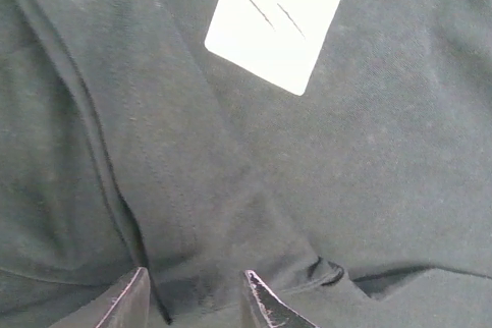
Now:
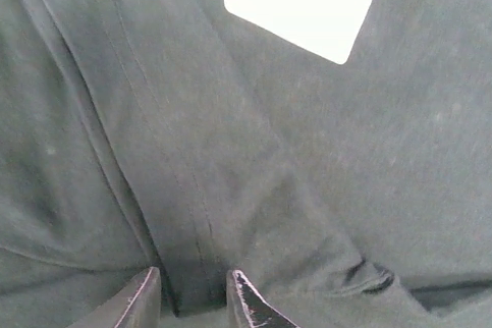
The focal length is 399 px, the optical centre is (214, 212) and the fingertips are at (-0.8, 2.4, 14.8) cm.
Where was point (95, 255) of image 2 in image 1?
[93, 271]
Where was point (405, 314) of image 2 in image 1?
[353, 300]
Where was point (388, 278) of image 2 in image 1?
[339, 272]
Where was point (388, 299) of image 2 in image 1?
[340, 290]
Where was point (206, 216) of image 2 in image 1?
[193, 231]
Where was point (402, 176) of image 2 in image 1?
[345, 187]
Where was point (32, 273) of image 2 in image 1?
[34, 293]
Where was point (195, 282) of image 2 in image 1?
[182, 289]
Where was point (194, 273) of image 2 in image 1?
[181, 281]
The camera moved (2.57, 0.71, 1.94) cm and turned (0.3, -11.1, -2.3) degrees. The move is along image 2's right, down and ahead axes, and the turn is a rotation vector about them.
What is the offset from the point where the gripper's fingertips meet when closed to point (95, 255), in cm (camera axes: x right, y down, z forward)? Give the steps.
In image 1: (93, 271)
Lens distortion: small
Without the rotation = (93, 271) rotated by (-0.3, 11.1, 2.3) degrees = (171, 268)
Parallax in x = 171 - 95 = 76 px
Pixels from centre = 171 - 214 = -43 px
Depth = (focal length * move right - pixels from centre * move ahead) / parallax = (399 * 2.57 - (-43) * 1.94) / 76 = (1025.43 - (-83.42)) / 76 = 1108.85 / 76 = 14.6 cm
Right of the camera = (x - centre x) * depth / focal length = (95 - 214) * 14.6 / 399 = -4.4 cm
Down from the camera = (y - centre y) * depth / focal length = (255 - 212) * 14.6 / 399 = 1.6 cm
From the fingertips = (right, down, depth) - fingertips = (-4.4, 1.6, 14.6) - (-0.8, 2.4, 14.8) = (-3.6, -0.8, -0.2) cm
Would closing now pinch that exact spot? maybe
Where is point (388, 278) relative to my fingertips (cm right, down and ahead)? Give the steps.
In image 1: (339, 272)
Lens distortion: small
Without the rotation = (339, 272) rotated by (-0.3, 11.1, 2.3) degrees = (428, 286)
Parallax in x = 428 - 388 = 40 px
Pixels from centre = 428 - 214 = 214 px
Depth = (focal length * move right - pixels from centre * move ahead) / parallax = (399 * 2.57 - 214 * 1.94) / 40 = (1025.43 - 415.16) / 40 = 610.27 / 40 = 15.3 cm
Right of the camera = (x - centre x) * depth / focal length = (388 - 214) * 15.3 / 399 = 6.7 cm
Down from the camera = (y - centre y) * depth / focal length = (278 - 212) * 15.3 / 399 = 2.5 cm
From the fingertips = (right, down, depth) - fingertips = (6.7, 2.5, 15.3) - (-0.8, 2.4, 14.8) = (7.5, 0.1, 0.5) cm
Would closing now pinch that exact spot? no
